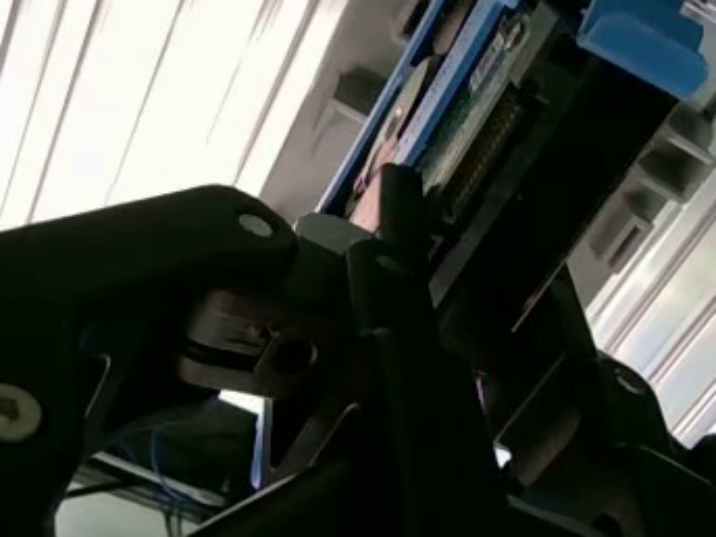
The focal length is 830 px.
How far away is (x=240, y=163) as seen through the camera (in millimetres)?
481

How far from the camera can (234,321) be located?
105mm

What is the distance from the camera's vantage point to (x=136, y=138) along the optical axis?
47.9cm

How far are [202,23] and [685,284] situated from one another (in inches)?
12.56

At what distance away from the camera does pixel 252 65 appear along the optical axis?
0.454 m

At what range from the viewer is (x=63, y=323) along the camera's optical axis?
0.082 m

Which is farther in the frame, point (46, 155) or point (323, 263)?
point (46, 155)

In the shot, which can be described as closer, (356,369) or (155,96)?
(356,369)

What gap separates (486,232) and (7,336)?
7.4 cm

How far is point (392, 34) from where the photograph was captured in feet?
1.363

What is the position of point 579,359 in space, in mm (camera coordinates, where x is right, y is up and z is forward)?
(33, -14, 122)

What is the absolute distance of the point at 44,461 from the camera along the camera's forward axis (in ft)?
0.225

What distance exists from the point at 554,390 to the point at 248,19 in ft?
1.198

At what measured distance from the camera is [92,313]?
8.7 centimetres

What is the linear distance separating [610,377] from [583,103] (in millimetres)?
40

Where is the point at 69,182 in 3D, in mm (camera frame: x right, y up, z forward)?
(-168, 50, 494)

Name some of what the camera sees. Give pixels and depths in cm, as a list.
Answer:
- blue carrier [612,26]: 11.1 cm

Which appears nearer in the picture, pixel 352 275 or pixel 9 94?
pixel 352 275
